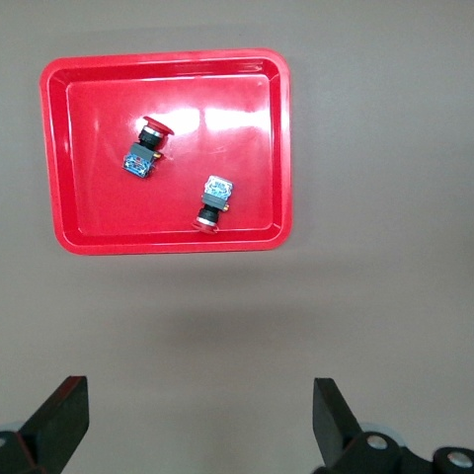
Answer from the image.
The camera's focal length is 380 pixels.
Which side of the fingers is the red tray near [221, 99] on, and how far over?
right: 3 millimetres
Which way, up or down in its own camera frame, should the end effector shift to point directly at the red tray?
up
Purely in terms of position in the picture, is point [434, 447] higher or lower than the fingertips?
lower
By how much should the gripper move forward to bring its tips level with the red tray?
388 millimetres
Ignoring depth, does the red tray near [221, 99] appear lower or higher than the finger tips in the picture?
higher
